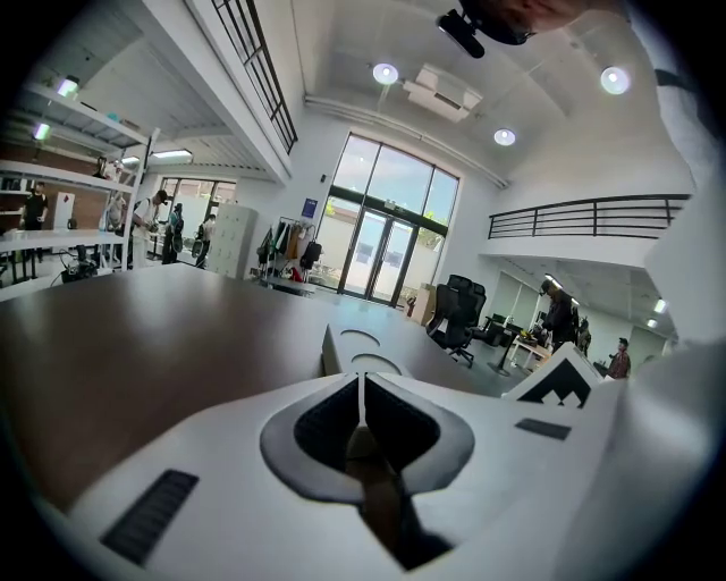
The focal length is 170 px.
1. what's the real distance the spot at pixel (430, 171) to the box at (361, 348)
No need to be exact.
around 573 centimeters
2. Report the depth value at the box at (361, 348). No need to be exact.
around 28 centimeters
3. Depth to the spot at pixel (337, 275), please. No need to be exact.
around 462 centimeters
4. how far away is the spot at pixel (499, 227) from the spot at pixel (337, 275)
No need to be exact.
around 500 centimeters
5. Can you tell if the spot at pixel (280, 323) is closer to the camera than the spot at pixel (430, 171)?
yes
